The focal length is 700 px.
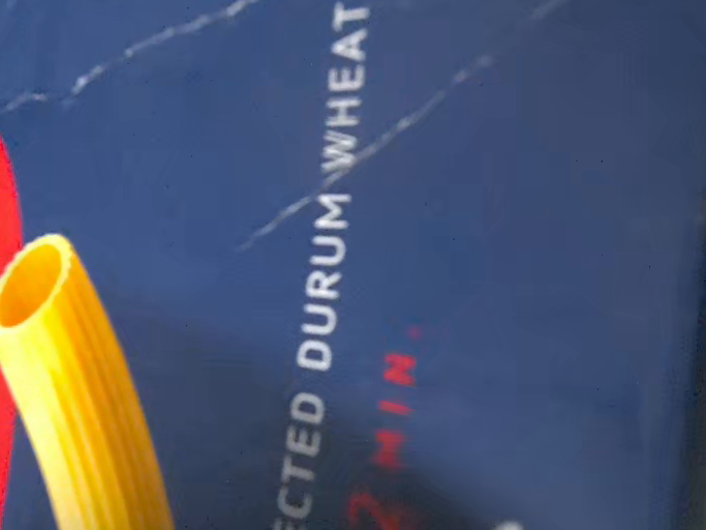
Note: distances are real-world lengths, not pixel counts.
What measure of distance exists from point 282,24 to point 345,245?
2.7 centimetres

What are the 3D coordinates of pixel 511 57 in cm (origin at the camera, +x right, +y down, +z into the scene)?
(1.5, -1.9, 7.2)

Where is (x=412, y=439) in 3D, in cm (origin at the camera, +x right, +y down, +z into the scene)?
(0.6, 1.6, 6.9)

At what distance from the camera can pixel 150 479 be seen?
0.08 m

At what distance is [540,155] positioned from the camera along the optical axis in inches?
2.72

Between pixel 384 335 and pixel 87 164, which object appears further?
pixel 87 164

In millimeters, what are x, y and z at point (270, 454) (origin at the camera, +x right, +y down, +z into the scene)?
(-9, 19, 74)

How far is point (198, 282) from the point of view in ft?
0.27

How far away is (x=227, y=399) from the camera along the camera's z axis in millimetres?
77

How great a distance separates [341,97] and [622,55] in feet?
0.09

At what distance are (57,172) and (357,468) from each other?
5.9 centimetres

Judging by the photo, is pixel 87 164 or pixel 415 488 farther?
pixel 87 164

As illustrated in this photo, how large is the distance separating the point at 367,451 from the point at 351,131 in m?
0.03

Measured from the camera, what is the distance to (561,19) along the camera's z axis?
71mm

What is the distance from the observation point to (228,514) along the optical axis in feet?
0.24

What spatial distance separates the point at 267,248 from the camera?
0.259 ft

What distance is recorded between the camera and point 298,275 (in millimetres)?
77

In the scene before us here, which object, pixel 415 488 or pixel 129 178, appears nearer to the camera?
pixel 415 488

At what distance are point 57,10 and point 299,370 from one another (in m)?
0.07

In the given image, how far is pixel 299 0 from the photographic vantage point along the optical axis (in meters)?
0.08

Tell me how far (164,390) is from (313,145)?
32mm
